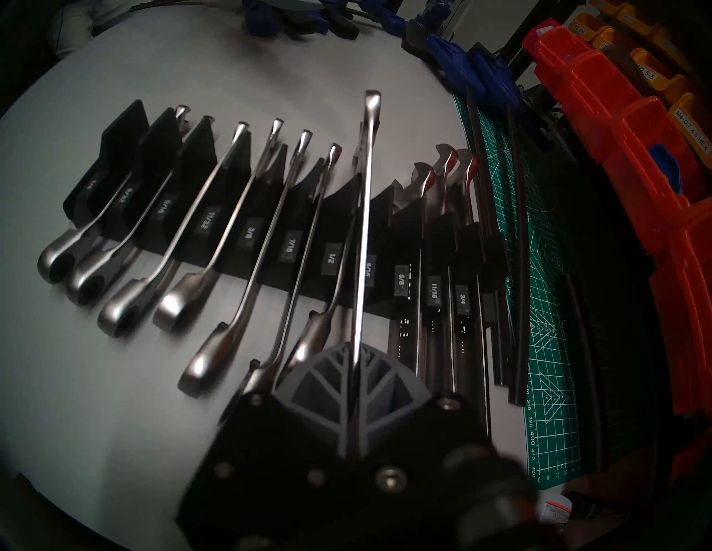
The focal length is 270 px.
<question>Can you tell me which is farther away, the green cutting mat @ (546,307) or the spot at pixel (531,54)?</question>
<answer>Farther: the spot at pixel (531,54)</answer>
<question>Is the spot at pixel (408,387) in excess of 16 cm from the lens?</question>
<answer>Nope</answer>
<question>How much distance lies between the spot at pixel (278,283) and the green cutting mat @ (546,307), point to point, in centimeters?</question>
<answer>Somewhere around 20.5 cm.</answer>
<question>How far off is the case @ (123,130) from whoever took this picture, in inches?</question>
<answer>I'd say 3.9 in.</answer>
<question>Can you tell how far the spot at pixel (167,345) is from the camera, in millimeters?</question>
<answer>It's roughly 103 mm from the lens.</answer>
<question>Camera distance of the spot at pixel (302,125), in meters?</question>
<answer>Depth: 0.194 m.</answer>
